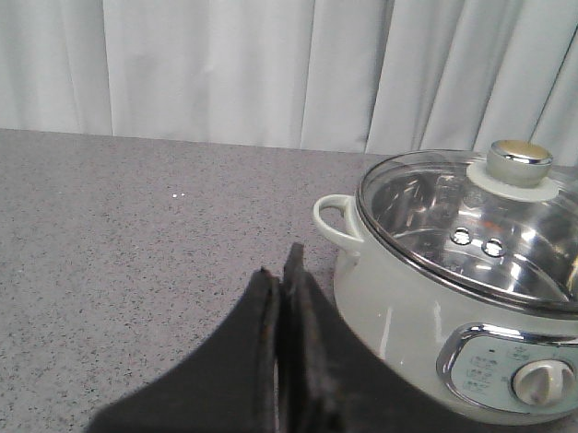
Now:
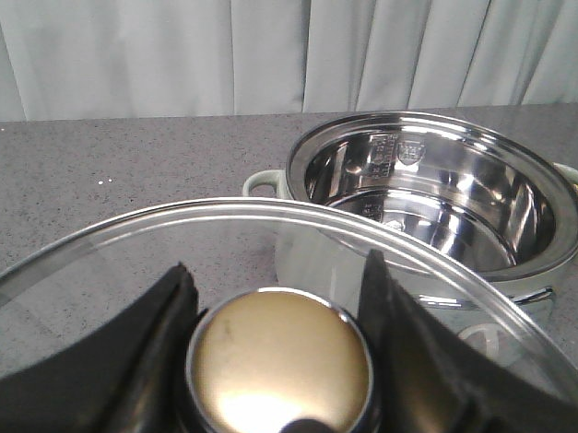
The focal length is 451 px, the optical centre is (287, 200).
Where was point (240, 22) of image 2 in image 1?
[317, 64]
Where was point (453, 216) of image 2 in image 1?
[514, 264]
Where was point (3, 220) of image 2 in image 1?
[86, 219]
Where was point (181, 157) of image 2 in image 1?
[248, 182]
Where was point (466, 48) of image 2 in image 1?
[535, 106]
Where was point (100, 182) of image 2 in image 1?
[174, 196]
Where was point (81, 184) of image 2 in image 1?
[157, 196]
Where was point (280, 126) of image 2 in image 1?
[343, 163]
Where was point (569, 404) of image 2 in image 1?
on the gripper
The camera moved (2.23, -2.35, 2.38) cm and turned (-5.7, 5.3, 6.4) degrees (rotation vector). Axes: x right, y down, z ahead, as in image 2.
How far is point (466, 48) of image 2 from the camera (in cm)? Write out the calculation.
Match in image 1: (535, 106)
Lens distortion: small
Without the rotation = (535, 106) rotated by (5.7, -5.3, -6.4) degrees = (475, 39)
Disparity in x = 475 − 466 = 9 px, too small to triangulate
Depth ≈ 74.8 cm
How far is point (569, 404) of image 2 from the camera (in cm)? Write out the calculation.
Match in image 1: it moves with the camera, so can't triangulate
Depth ≈ 7.0 cm
